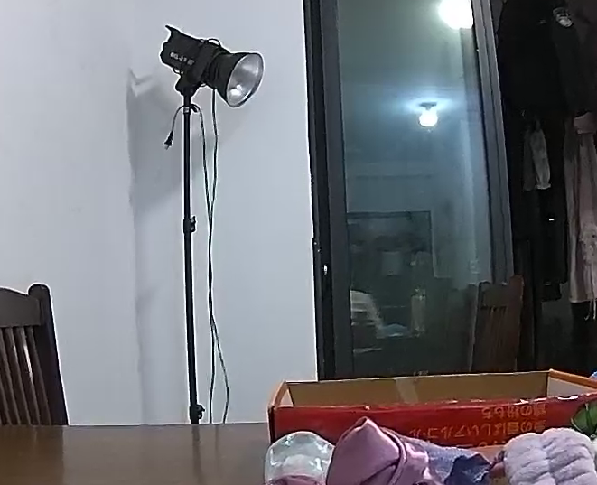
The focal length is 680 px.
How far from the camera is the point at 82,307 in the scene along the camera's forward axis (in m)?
1.685

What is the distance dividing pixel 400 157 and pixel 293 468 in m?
2.011

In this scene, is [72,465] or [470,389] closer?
[72,465]

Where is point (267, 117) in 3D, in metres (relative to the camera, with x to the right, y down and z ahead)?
(-0.103, -0.419, 2.240)

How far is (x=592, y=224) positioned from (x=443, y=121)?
136.5 centimetres

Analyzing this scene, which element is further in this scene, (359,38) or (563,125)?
(563,125)

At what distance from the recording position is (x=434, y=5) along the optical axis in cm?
239.7

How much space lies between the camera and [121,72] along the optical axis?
2113 mm

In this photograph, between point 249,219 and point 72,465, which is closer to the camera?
point 72,465

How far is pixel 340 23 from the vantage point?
2.399 metres

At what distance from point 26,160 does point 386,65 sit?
1.427 m

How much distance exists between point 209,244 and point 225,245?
0.050 meters

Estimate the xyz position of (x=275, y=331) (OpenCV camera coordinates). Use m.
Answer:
(-0.076, 0.285, 2.155)

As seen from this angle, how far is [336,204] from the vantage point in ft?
7.502

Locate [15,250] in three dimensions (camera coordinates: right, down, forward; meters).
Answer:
(-0.578, 0.003, 1.304)

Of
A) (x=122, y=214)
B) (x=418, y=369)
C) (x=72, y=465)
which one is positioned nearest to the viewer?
(x=72, y=465)

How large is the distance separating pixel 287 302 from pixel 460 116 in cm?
91.5

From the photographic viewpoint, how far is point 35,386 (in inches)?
49.19

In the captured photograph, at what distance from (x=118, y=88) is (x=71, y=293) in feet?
2.538

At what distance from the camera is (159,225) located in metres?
2.211

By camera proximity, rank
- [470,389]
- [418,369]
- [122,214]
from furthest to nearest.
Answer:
[418,369] → [122,214] → [470,389]

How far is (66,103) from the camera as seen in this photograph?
161.3 centimetres

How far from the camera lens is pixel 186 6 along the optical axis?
2.310 metres
